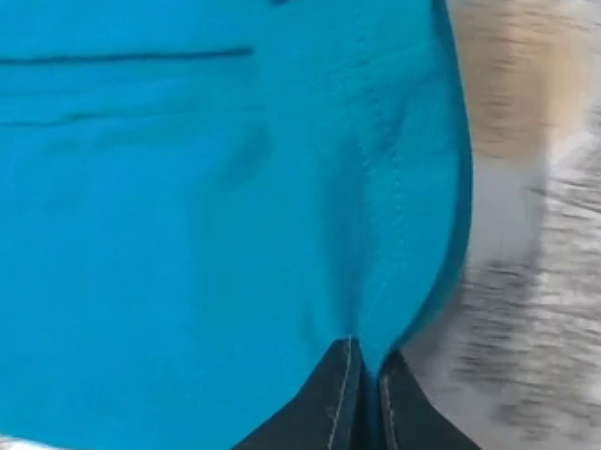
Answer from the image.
Prompt: Which one is more distant from the lens: point (481, 189) or point (62, 447)? Format: JSON
Response: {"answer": "point (62, 447)"}

Prompt: Which one is more distant from the lens: point (582, 252) or point (117, 342)? Format: JSON
Response: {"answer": "point (117, 342)"}

Prompt: distance from camera to point (200, 323) (cm)? Format: JSON
Response: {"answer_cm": 20.3}

Prompt: So how far away from us is point (62, 267) in this picture (cm)? Format: JSON
Response: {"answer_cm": 22.8}

